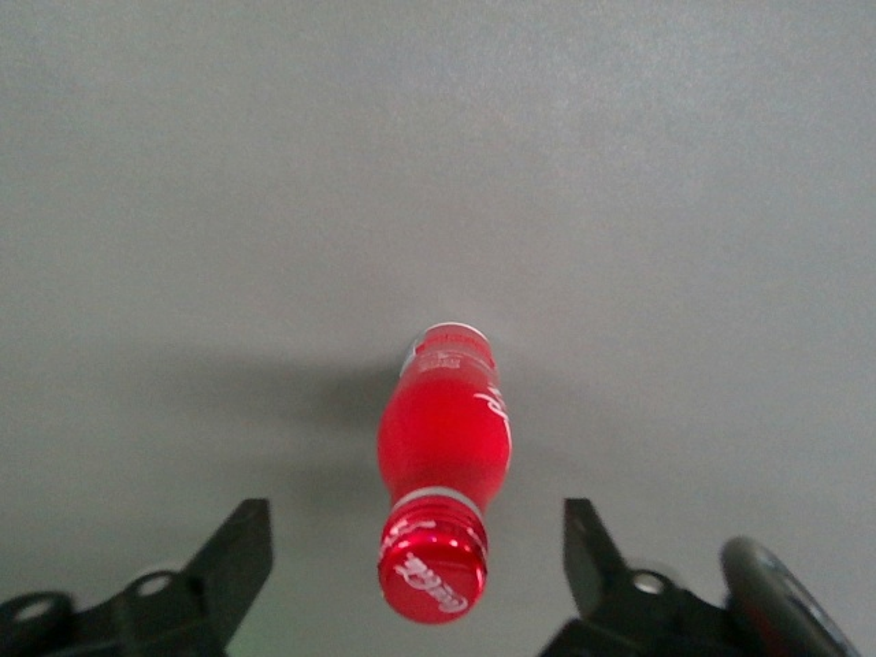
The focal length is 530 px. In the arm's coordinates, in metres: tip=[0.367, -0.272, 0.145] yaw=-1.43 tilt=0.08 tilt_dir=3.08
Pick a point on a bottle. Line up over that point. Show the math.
Bottle: pixel (445, 430)
Going straight down, the gripper lands at: (411, 510)
Gap right in the picture ≈ 0.010 m
Gap up in the picture ≈ 0.010 m
Picture right, in the arm's axes = (cos(yaw), sin(yaw)) = (cos(-1.43), sin(-1.43)) = (0.140, -0.990)
Picture up, in the arm's axes = (-sin(yaw), cos(yaw)) = (0.990, 0.140)
Move = gap right × picture right + gap up × picture up = 0.010 × (0.140, -0.990) + 0.010 × (0.990, 0.140) = (0.011, -0.009) m
Goal = tip + move = (0.367, -0.272) + (0.011, -0.009) = (0.378, -0.281) m
Distance to move = √(0.011² + (-0.009)²) = 0.014 m
Lined up already (within 0.02 m)? 0.014 < 0.02, so yes
